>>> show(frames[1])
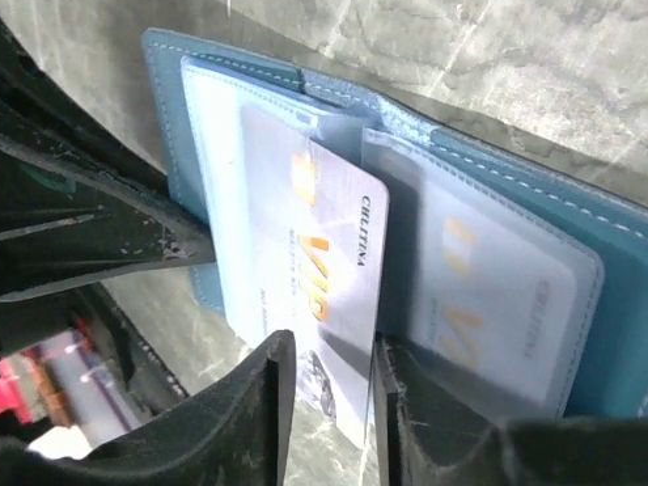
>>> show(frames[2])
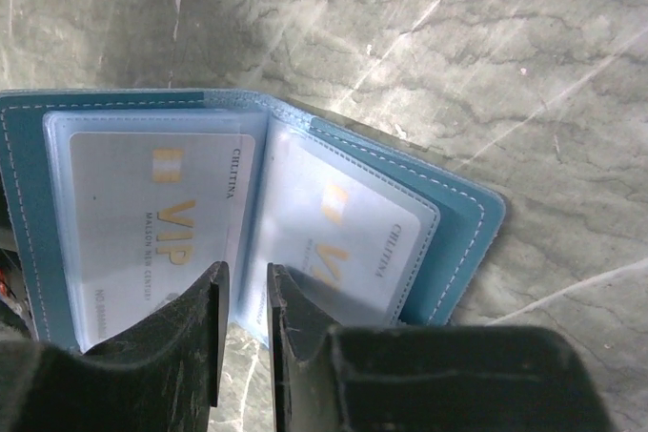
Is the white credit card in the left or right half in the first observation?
Right.
